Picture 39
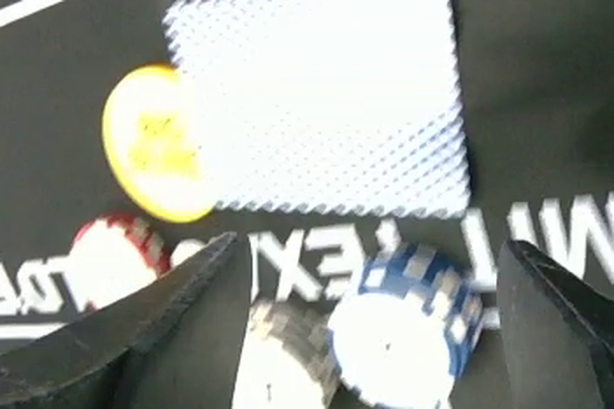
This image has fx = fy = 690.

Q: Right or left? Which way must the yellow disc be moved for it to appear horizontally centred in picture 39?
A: Right.
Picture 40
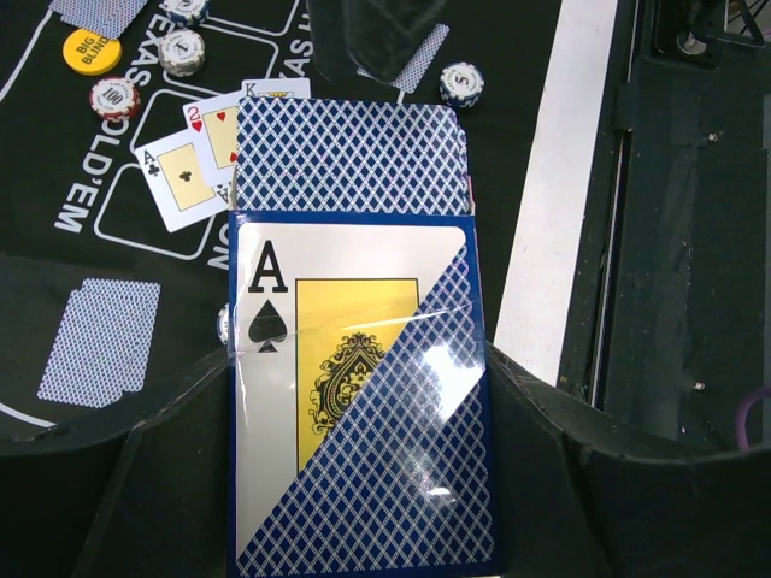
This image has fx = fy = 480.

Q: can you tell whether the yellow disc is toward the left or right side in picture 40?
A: Left.
